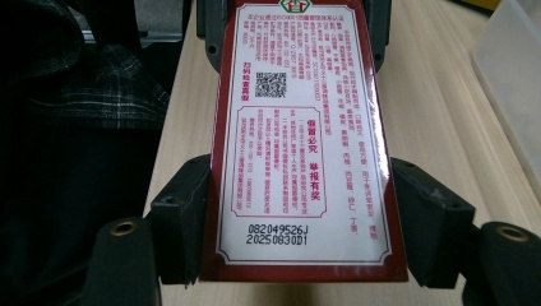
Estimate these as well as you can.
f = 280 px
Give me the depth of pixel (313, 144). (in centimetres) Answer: 8.1 centimetres
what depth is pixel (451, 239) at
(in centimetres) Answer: 6.0 centimetres
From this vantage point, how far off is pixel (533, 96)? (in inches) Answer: 6.0 inches
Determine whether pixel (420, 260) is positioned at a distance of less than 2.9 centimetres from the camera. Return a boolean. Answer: False
